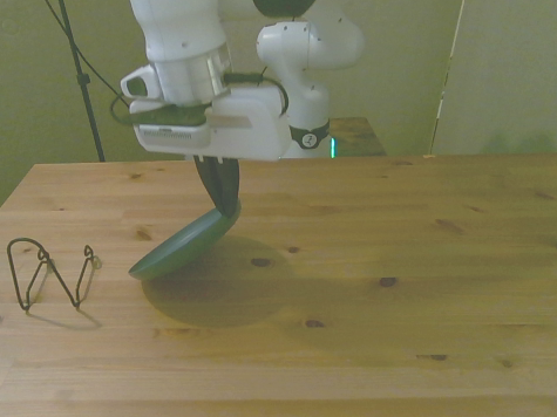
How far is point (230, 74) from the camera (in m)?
0.490
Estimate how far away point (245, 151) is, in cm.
50.8
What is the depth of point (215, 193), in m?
0.582
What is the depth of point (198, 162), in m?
0.563
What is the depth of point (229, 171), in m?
0.554
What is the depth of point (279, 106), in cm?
47.1
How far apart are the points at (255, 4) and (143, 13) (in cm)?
11.8
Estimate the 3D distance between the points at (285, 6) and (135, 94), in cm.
19.1
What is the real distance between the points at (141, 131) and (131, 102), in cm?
4.4
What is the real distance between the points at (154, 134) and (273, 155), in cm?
16.2
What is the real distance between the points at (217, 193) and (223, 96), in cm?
14.4
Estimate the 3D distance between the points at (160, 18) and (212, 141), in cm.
14.7
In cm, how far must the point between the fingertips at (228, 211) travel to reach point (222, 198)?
3.2
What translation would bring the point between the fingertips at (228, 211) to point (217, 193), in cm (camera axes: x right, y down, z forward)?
-1.3, -2.4, -2.3
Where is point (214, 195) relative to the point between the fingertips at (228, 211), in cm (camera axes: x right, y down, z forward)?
-1.8, -2.2, -2.2
